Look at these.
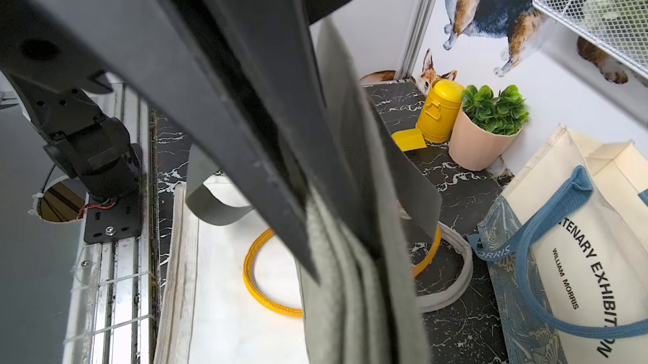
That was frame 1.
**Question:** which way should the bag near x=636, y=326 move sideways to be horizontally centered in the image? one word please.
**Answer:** Left.

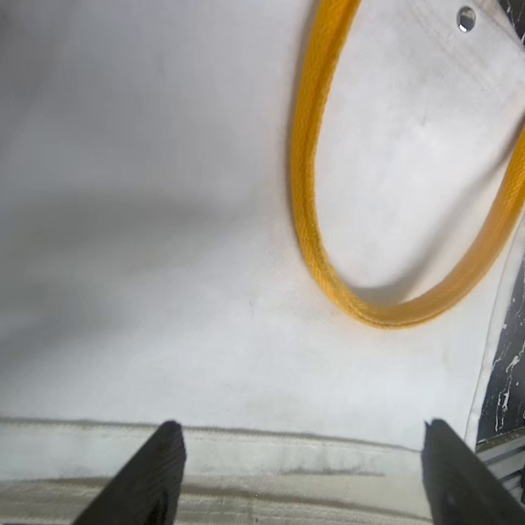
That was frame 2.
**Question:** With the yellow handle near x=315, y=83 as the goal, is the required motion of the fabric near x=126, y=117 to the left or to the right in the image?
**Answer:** Right.

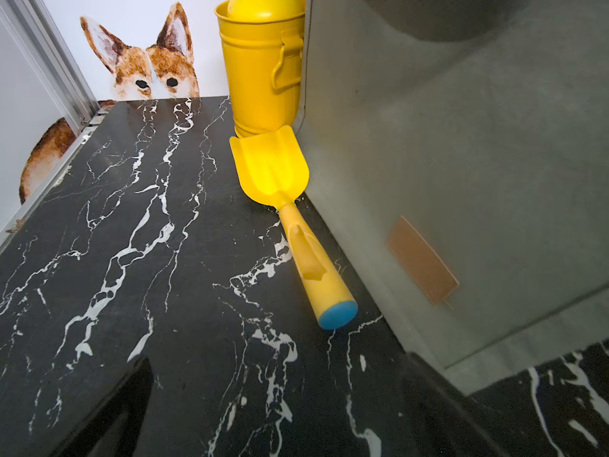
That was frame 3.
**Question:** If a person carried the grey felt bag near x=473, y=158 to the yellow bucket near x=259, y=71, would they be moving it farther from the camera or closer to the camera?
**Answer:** Farther.

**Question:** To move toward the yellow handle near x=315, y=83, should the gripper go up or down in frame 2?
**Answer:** Up.

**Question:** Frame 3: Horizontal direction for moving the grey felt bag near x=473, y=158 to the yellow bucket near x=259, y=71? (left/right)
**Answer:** Left.

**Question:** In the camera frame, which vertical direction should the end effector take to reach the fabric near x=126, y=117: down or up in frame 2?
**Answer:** Up.

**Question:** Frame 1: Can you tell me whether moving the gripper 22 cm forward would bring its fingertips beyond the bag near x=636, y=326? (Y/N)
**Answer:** Y.

